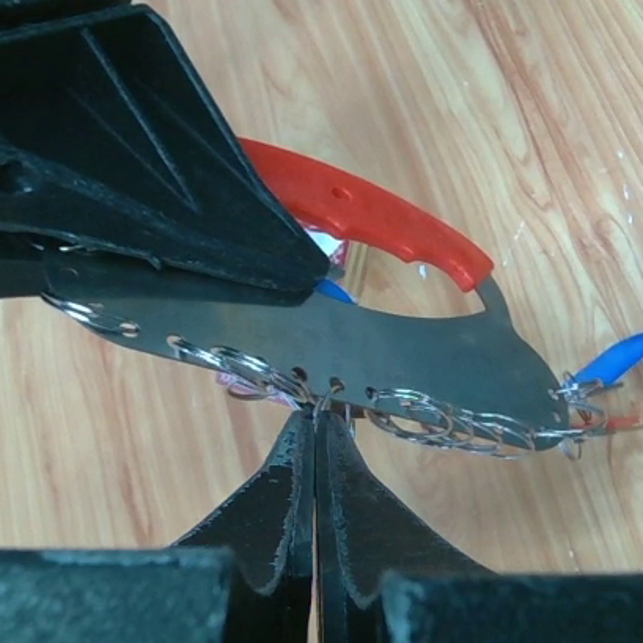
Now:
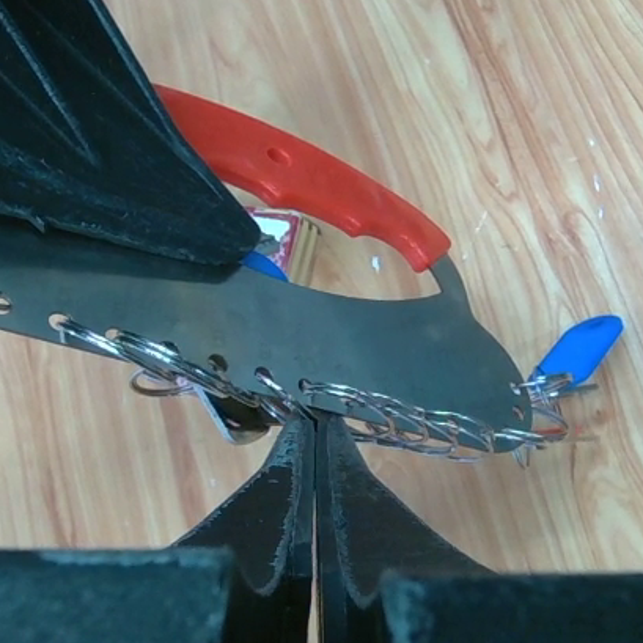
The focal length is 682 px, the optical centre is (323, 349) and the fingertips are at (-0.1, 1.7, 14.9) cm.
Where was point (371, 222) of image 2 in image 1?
[423, 250]
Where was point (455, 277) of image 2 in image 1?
[497, 296]
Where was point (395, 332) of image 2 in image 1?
[446, 345]
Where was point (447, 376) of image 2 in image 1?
[492, 382]
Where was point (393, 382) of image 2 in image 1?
[445, 389]
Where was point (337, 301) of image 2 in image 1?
[396, 319]
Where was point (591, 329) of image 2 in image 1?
[632, 342]
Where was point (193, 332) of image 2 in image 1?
[278, 348]
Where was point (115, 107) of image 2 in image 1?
[210, 162]
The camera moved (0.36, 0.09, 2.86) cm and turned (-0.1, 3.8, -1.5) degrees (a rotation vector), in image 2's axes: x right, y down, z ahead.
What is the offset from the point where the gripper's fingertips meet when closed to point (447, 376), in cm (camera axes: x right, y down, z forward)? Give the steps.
Match in image 1: (492, 382)
Lens distortion: small
With the camera's turn undone = (492, 382) rotated by (0.1, -3.8, 1.5) degrees = (444, 384)
Parallax in y = 384 - 376 = 8 px, too small to triangulate
Depth by eye ≈ 16.8 cm
Right of the camera = (x - centre x) · depth / focal length = (447 - 323) · 16.8 / 682 = 3.1 cm
Down from the camera = (y - centre y) · depth / focal length = (376 - 349) · 16.8 / 682 = 0.7 cm
Offset = (right, down, depth) - fingertips = (3.1, 0.7, 16.8) - (-0.1, 1.7, 14.9) = (3.2, -1.0, 1.9) cm
Between the fingers? no
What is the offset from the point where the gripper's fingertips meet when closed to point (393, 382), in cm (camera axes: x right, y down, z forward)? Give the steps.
Match in image 1: (445, 389)
Lens distortion: small
With the camera's turn undone = (445, 389) rotated by (0.1, -3.8, 1.5) degrees = (398, 390)
Parallax in y = 390 - 382 = 8 px, too small to triangulate
Depth by eye ≈ 15.7 cm
Right of the camera = (x - centre x) · depth / focal length = (393 - 323) · 15.7 / 682 = 1.6 cm
Down from the camera = (y - centre y) · depth / focal length = (382 - 349) · 15.7 / 682 = 0.8 cm
Offset = (right, down, depth) - fingertips = (1.6, 0.8, 15.7) - (-0.1, 1.7, 14.9) = (1.7, -0.9, 0.8) cm
Between the fingers? maybe
